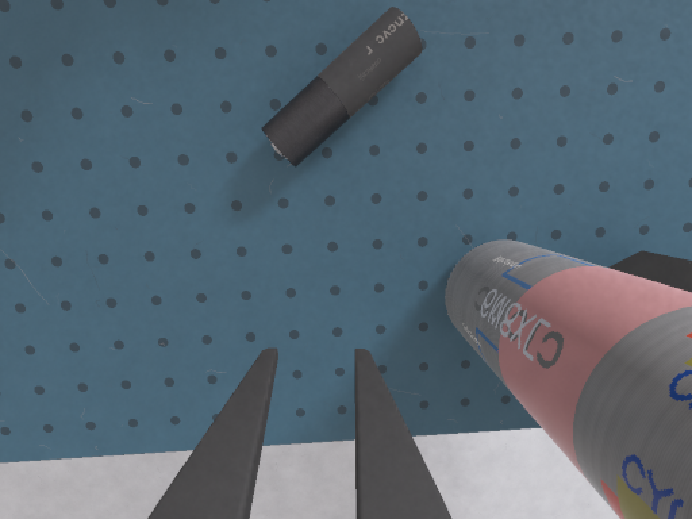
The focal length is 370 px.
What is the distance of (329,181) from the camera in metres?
0.170

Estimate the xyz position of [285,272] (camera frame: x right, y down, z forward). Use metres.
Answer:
(-0.029, 0.006, 0.178)

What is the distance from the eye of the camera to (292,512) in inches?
35.82

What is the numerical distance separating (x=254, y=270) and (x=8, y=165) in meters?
0.117

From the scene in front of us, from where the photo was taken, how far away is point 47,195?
16.8 centimetres

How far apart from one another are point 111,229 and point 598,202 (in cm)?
23.0

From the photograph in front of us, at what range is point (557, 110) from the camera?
167 mm

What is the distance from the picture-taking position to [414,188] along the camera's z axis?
172mm

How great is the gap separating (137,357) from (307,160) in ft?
0.423

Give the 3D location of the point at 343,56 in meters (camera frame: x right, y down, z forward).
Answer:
(-0.001, -0.079, 0.144)

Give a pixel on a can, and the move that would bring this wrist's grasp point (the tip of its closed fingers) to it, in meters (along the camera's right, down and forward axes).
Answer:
(588,365), offset (0.062, -0.004, -0.027)

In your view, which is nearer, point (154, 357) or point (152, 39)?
point (152, 39)

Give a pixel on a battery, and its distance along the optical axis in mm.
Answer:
(343,87), 143 mm

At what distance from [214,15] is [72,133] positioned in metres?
0.081

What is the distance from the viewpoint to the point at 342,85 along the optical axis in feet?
0.469

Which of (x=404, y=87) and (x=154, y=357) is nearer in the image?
(x=404, y=87)

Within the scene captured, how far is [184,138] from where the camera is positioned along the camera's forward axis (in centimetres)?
16.5

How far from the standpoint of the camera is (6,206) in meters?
0.168
